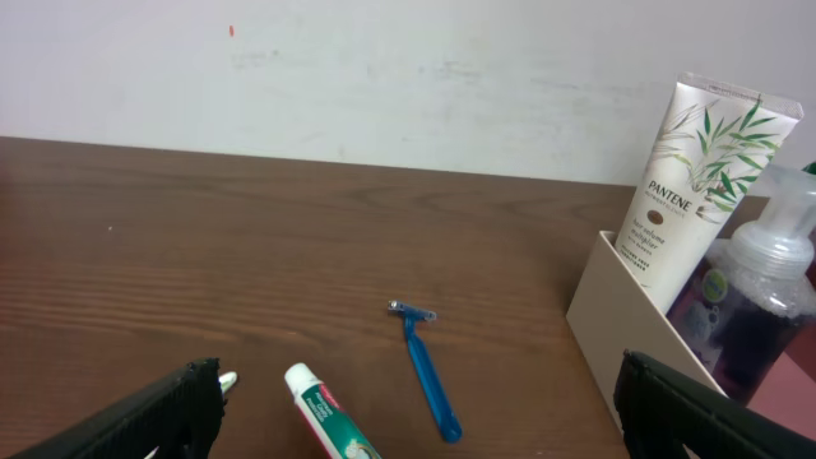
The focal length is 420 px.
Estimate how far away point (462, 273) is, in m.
0.414
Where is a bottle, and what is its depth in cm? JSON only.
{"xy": [743, 307], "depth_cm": 25.6}
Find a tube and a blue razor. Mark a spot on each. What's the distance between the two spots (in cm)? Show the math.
Tube: at (727, 126), depth ≈ 23.3 cm
Blue razor: at (412, 314), depth ≈ 35.2 cm
Difference in the image plane ≈ 22.1 cm
Depth difference = 35.2 − 23.3 = 11.9 cm
Distance = √(difference in the image plane² + depth difference²) = √(22.1² + 11.9²) = 25.1 cm
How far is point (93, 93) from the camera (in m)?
0.555
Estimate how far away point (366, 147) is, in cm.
60.4
